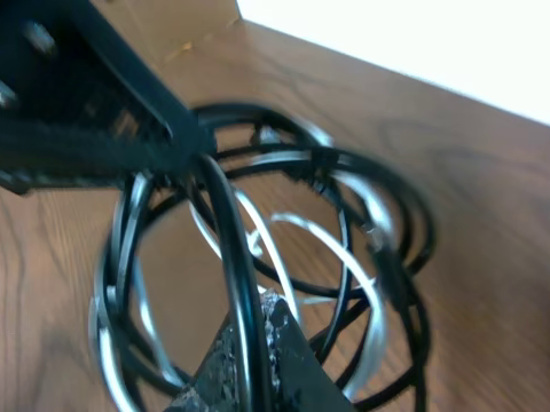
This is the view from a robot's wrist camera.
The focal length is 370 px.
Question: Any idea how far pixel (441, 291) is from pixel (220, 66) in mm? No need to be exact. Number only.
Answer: 568

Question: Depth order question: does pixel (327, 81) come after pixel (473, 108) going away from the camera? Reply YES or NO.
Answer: YES

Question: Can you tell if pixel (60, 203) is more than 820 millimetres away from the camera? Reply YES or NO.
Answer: NO

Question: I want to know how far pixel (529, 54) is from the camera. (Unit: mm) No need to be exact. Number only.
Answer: 388

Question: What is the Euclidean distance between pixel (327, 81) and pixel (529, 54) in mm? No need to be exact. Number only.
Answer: 262

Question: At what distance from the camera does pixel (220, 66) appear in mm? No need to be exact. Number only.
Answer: 708

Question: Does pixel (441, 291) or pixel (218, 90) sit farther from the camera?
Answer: pixel (218, 90)

